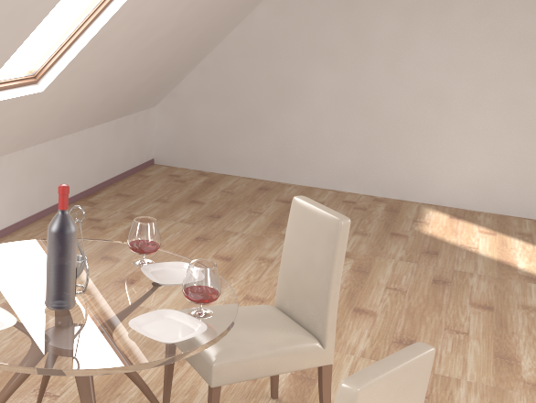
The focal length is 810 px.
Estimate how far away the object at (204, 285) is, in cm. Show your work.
Edge pixels: (201, 259), (201, 319)
Real span ≈ 20.7 cm
Span in pixels = 319 - 259 = 60 px
Distance = focal length * real span / span in pixels = 810 * 20.7 / 60 = 279.4 cm
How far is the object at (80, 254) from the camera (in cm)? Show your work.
Edge pixels: (76, 204), (83, 292)
Real span ≈ 31.9 cm
Span in pixels = sqrt((83 - 76)^2 + (292 - 204)^2) = 88 px
Distance = focal length * real span / span in pixels = 810 * 31.9 / 88 = 293.6 cm
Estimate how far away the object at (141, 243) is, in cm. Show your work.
Edge pixels: (143, 216), (143, 264)
Real span ≈ 19.4 cm
Span in pixels = 264 - 216 = 48 px
Distance = focal length * real span / span in pixels = 810 * 19.4 / 48 = 327.4 cm
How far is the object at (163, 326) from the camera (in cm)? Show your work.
Edge pixels: (133, 318), (196, 335)
Real span ≈ 21.6 cm
Span in pixels = sqrt((196 - 133)^2 + (335 - 318)^2) = 65 px
Distance = focal length * real span / span in pixels = 810 * 21.6 / 65 = 269.2 cm
